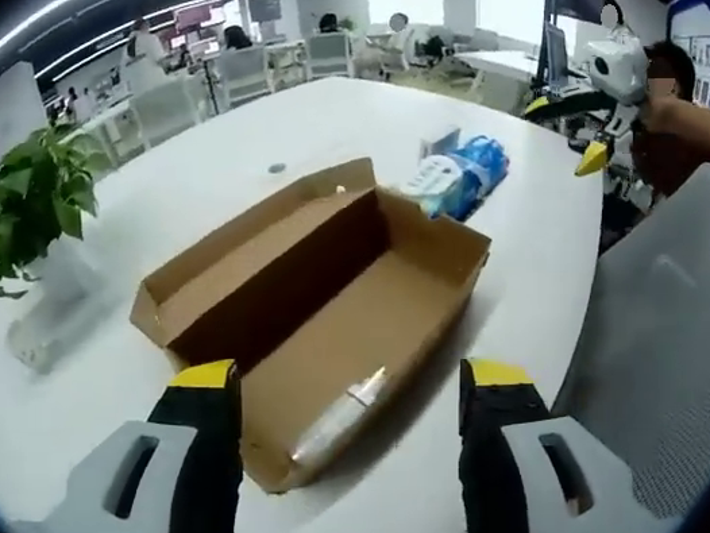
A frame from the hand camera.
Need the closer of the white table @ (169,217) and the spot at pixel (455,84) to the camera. the white table @ (169,217)
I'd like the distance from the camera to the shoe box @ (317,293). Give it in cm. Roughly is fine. roughly 33 centimetres
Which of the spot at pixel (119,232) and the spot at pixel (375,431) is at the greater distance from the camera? the spot at pixel (119,232)
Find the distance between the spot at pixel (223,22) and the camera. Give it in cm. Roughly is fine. roughly 213 centimetres
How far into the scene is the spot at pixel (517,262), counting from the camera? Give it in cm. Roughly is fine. roughly 36 centimetres
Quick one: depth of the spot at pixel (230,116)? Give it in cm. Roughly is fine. roughly 83 centimetres
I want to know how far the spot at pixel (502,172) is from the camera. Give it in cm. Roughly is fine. roughly 47 centimetres
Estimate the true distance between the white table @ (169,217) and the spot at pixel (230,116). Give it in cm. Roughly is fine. roughly 57 centimetres
